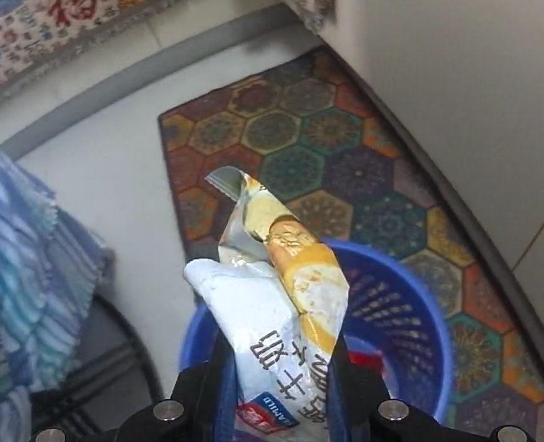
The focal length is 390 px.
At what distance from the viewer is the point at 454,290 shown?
0.57 meters

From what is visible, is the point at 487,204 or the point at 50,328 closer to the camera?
the point at 50,328

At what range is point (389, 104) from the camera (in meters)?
0.65

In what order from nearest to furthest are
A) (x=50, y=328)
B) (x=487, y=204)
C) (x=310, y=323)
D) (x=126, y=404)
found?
(x=310, y=323)
(x=50, y=328)
(x=487, y=204)
(x=126, y=404)

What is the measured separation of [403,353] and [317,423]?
39.5cm

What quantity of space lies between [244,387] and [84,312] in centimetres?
48.2

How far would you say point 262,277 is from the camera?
11.5cm

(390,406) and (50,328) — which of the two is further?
(50,328)

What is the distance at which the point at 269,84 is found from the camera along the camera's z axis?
0.92m

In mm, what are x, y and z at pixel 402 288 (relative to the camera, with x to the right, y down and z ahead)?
(126, 65, 363)

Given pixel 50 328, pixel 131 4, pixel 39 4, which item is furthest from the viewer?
pixel 131 4

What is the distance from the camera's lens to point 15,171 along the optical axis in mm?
454

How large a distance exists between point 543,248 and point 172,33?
0.94 meters

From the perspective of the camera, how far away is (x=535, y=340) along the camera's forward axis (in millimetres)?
472

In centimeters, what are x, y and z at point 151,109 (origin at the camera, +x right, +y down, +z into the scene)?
(-31.5, -29.4, 97.2)

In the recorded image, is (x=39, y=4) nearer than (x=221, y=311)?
No

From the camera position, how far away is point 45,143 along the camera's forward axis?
1020 millimetres

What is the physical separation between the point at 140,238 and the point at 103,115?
0.47 metres

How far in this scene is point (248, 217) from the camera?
5.05 inches

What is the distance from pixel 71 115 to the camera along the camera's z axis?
0.99 metres

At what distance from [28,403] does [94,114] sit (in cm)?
93.2

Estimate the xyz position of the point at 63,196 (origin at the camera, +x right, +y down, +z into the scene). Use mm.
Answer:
(-521, -64, 887)

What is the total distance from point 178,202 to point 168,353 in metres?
0.31
